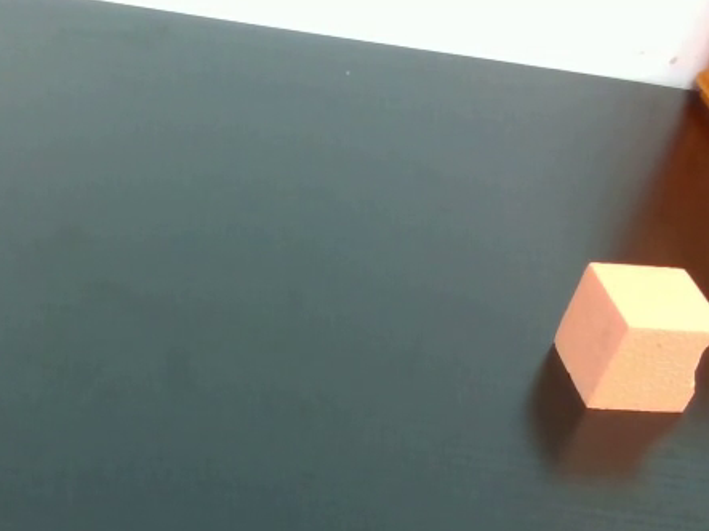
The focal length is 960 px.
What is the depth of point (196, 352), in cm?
33.1
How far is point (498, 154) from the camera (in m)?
0.47
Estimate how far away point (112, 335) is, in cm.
33.2
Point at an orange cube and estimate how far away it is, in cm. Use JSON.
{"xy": [637, 338], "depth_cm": 31.8}
